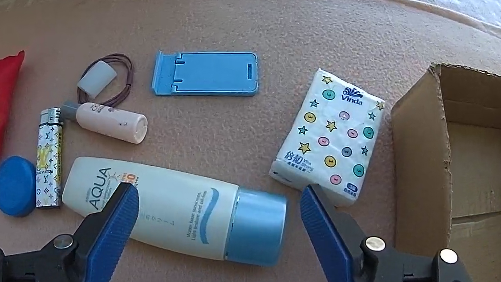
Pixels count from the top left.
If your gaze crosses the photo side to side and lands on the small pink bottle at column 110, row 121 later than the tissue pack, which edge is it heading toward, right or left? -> Left
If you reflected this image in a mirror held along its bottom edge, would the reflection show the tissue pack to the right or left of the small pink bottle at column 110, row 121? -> Right
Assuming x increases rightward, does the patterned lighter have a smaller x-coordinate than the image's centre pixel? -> Yes
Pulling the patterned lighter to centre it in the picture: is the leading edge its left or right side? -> Right
